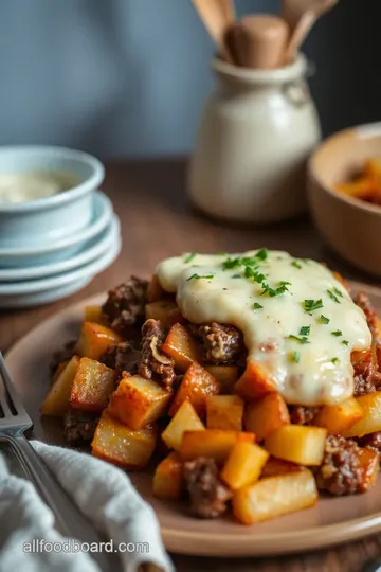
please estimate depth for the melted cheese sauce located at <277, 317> 30 inches
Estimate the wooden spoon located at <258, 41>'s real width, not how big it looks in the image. 2 inches
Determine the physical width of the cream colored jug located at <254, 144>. 5 inches
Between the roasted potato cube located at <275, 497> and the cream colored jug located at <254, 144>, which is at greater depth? The cream colored jug
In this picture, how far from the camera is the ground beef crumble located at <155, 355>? 30 inches
